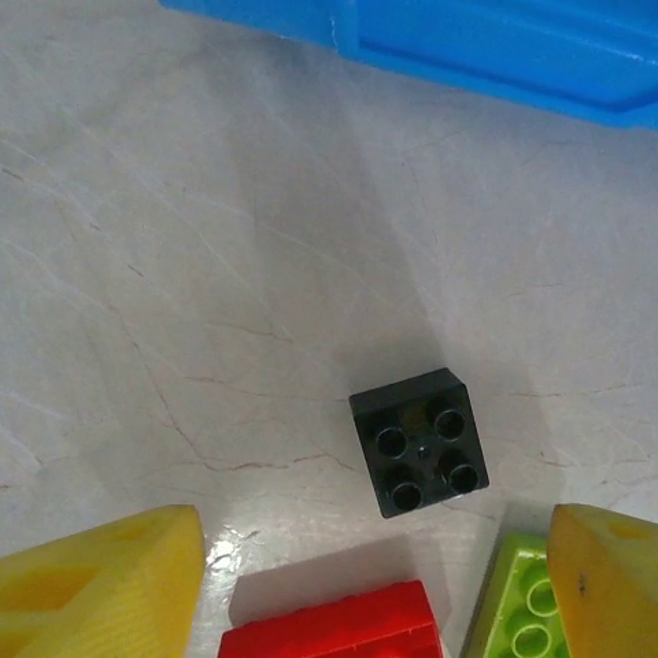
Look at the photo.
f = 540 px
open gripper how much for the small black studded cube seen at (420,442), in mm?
I'd say 32 mm.
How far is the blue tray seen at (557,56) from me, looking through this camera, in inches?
About 4.2 in.
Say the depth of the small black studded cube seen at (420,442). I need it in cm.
Maybe 14.8 cm.
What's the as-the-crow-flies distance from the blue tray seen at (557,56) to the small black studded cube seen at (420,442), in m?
Close to 0.098 m.
